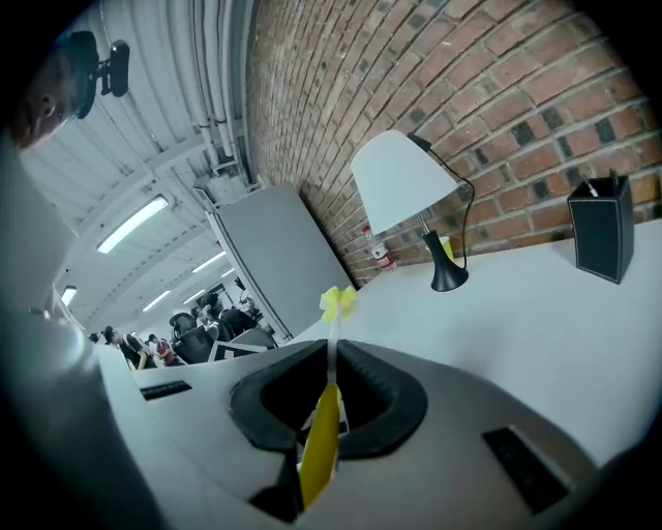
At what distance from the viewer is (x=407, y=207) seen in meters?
0.243

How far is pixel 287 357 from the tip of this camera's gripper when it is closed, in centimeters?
3.6

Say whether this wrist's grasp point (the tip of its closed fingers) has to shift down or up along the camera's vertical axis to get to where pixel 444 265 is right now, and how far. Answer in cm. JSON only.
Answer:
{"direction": "up", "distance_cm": 4.6}

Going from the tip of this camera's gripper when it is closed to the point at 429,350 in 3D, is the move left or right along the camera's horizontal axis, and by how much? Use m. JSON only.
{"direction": "right", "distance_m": 0.162}

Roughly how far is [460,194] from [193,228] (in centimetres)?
393.7

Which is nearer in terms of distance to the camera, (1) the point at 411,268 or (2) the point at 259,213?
(1) the point at 411,268

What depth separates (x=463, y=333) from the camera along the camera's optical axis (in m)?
0.191

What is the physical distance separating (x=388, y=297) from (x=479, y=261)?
275 mm

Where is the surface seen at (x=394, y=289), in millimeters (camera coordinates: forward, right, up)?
(486, 200, -87)

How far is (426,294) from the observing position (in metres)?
0.352

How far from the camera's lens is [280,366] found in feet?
0.216

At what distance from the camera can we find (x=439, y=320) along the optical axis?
0.831 ft

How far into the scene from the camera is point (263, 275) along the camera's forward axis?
80.6 centimetres

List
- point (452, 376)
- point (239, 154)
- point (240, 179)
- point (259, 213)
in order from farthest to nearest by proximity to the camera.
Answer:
point (240, 179)
point (239, 154)
point (259, 213)
point (452, 376)

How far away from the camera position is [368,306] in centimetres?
48.3

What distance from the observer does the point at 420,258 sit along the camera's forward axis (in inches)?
21.17

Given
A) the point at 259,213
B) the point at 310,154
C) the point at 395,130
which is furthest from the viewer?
the point at 259,213

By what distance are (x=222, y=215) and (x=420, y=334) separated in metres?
1.010

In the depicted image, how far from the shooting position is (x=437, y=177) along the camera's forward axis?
22.4 centimetres

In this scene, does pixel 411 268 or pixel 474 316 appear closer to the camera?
pixel 474 316

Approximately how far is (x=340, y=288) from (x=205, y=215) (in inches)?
123.82

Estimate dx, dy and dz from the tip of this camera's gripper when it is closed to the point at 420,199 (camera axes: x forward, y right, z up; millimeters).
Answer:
(123, 152, 158)

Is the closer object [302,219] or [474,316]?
[474,316]

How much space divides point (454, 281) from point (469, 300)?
0.071m

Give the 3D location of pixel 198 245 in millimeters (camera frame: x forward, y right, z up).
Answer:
(3107, -3273, 403)

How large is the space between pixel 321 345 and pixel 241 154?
244.5 cm

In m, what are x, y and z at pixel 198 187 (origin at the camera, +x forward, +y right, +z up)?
(1.589, -1.797, 0.994)
